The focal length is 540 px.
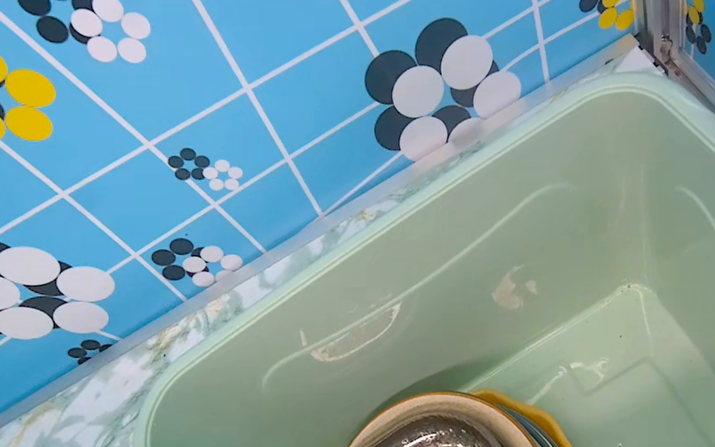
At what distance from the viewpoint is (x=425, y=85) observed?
1.884 ft

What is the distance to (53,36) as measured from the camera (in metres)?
0.48

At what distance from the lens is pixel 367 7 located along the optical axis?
51.1cm

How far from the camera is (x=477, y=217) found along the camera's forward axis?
323 millimetres

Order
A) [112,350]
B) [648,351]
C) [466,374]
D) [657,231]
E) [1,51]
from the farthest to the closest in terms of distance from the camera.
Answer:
[112,350], [1,51], [466,374], [648,351], [657,231]

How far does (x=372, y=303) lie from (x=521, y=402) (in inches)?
6.35

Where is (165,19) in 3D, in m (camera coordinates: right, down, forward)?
(-0.150, -0.151, 0.489)

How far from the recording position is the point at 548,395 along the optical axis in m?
0.40

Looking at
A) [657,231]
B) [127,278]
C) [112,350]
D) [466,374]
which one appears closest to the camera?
[657,231]

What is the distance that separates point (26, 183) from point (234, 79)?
0.721 feet

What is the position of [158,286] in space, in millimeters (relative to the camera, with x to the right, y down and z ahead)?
(-233, 76, 687)

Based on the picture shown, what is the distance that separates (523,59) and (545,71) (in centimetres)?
3.3

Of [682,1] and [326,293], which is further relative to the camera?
[682,1]

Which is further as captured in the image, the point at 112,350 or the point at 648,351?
the point at 112,350

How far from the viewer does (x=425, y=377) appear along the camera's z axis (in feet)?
1.36

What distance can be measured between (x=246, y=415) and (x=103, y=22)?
31.6 centimetres

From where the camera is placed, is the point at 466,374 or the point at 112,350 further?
the point at 112,350

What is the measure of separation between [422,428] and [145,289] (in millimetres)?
431

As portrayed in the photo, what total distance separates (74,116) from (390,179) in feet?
1.00

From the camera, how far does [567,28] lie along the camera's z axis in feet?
1.83

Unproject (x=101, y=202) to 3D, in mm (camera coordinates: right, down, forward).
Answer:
(-252, -14, 596)

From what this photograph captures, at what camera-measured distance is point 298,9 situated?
501 millimetres

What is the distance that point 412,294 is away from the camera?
1.145ft
